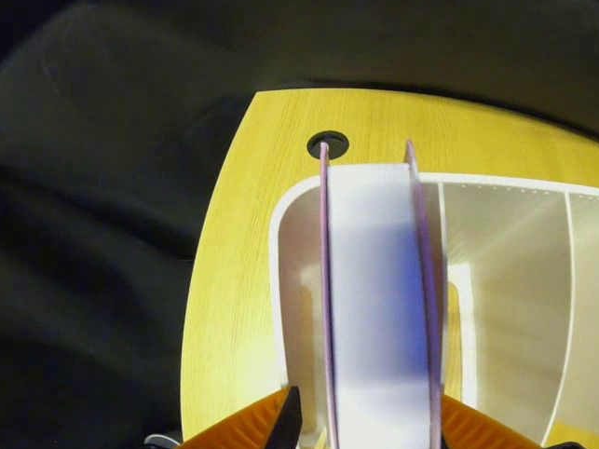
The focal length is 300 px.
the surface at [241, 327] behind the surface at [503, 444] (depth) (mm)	271
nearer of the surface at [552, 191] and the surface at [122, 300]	surface at [552, 191]
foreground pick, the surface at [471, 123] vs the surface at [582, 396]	surface at [582, 396]
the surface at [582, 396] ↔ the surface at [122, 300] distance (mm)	709
